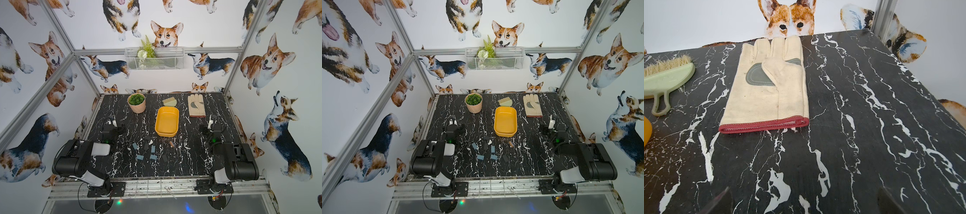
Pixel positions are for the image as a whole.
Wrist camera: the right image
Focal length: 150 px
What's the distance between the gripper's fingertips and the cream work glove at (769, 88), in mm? 194
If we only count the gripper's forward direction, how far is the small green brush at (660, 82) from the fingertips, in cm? 21.2
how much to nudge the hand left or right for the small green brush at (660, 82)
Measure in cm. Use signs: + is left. 28.5
